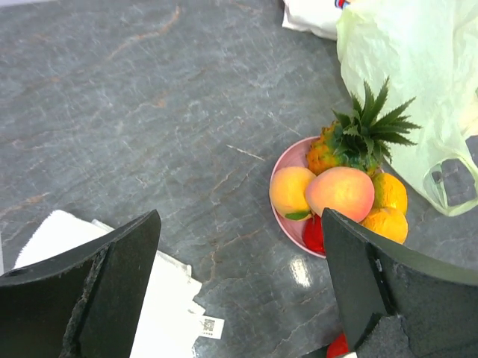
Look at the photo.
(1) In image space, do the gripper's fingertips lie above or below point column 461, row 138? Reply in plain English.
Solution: The gripper's fingertips appear below point column 461, row 138 in the shot.
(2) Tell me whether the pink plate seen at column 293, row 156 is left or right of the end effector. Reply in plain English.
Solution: The pink plate? right.
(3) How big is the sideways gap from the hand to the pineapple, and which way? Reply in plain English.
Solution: From here, 14.2 centimetres right.
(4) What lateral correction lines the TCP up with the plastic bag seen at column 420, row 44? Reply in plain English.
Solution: Close to 26.5 centimetres right.
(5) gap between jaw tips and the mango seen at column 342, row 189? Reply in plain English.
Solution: 21.6 centimetres, roughly.
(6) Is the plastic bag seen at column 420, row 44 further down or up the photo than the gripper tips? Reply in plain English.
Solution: The plastic bag seen at column 420, row 44 is further up in the photo.
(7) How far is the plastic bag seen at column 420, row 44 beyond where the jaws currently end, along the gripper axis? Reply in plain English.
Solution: 34.6 centimetres or so.
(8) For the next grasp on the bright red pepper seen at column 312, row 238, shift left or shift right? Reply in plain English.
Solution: Looks like right.
